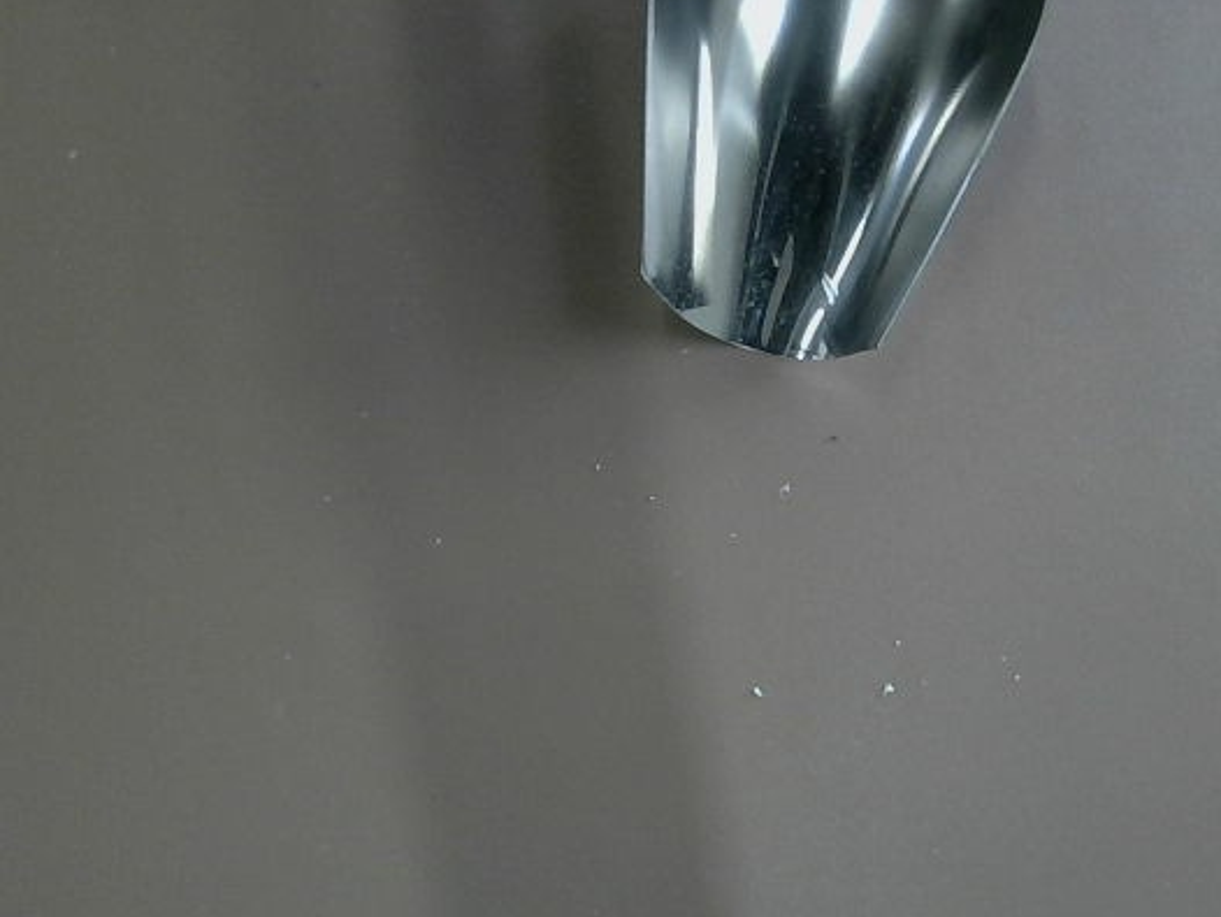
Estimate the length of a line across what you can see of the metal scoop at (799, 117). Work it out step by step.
Physical size ≈ 9.1 cm
Edge pixels: (643, 115), (996, 120)
Apparent size = sqrt((996 - 643)^2 + (120 - 115)^2) = 353 px
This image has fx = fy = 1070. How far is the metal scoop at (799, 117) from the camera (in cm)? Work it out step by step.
Distance from the camera = focal length * physical size / apparent size = 1070 * 9.1 / 353 = 27.6 cm
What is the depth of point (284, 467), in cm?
32.5
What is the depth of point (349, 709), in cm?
33.3
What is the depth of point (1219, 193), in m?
0.299
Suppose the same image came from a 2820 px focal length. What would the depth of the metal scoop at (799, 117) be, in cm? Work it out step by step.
Distance from the camera = focal length * physical size / apparent size = 2820 * 9.1 / 353 = 72.7 cm
